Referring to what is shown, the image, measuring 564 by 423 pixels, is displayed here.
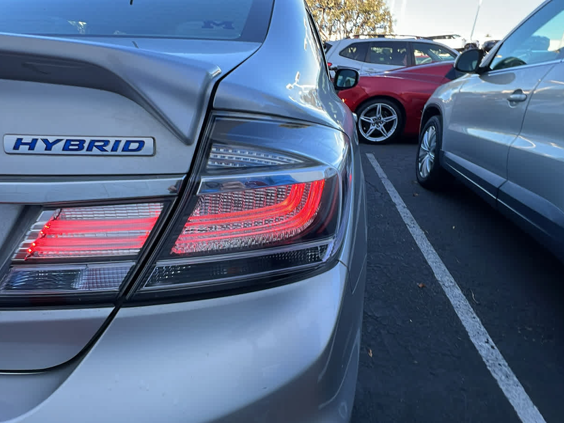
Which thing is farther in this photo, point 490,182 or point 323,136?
point 490,182

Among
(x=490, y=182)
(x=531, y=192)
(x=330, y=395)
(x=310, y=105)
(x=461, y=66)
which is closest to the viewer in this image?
(x=330, y=395)

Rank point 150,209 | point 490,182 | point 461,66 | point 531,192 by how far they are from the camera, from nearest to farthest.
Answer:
point 150,209 < point 531,192 < point 490,182 < point 461,66

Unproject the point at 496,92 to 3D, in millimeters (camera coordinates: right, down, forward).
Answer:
(1458, -813, 3275)

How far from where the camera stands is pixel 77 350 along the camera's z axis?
0.84 metres

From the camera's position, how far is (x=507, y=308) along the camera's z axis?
2.74 metres

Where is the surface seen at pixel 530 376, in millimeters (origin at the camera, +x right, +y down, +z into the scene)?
(1134, 754, 2202)

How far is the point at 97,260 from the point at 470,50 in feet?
12.5

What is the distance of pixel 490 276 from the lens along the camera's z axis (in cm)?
310

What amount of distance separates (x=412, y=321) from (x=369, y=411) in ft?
2.49

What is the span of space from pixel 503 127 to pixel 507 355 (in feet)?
4.80

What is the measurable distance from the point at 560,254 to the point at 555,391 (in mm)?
632

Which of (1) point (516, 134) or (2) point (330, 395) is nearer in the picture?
(2) point (330, 395)

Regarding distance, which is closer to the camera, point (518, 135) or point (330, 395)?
point (330, 395)

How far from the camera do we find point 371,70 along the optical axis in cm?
897

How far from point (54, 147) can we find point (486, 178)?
3.06 metres

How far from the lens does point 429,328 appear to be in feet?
8.18

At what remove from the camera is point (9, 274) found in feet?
2.69

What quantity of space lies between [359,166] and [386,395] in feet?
3.29

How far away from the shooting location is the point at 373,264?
3177mm

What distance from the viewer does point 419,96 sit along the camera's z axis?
7.32 m

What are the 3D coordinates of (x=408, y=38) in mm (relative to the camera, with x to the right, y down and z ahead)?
(2486, -3428, 9353)

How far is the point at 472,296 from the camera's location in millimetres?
2852
